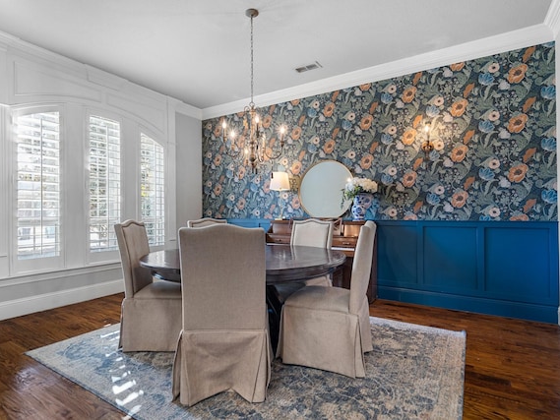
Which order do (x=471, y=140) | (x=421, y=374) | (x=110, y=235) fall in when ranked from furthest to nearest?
(x=110, y=235), (x=471, y=140), (x=421, y=374)

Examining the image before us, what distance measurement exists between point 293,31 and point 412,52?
140 cm

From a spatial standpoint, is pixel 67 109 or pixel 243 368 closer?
pixel 243 368

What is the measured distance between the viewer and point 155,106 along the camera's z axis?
4708mm

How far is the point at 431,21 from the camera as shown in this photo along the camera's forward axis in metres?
2.98

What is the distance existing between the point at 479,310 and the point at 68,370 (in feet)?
12.1

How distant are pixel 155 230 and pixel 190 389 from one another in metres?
3.36

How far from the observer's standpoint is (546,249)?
3104mm

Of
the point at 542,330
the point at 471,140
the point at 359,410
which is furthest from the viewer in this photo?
the point at 471,140

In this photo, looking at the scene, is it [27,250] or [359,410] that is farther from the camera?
[27,250]

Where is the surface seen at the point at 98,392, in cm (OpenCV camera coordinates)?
(-106, 108, 188)

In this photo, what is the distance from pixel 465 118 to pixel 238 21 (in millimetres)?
2512

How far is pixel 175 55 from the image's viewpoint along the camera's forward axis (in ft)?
11.8

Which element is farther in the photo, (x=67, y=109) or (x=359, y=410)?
(x=67, y=109)

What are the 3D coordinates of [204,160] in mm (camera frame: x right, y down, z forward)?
(-1320, -855, 5599)

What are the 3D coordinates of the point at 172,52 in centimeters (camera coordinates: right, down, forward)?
(-117, -172, 352)

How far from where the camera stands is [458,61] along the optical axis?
3.49 meters

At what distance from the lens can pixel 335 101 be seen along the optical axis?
4.24 metres

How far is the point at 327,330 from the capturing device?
2078 mm

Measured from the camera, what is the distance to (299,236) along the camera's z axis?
3340mm

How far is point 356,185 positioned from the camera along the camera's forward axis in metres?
3.75

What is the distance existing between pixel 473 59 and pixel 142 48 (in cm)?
350

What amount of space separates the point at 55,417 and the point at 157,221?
3323 millimetres
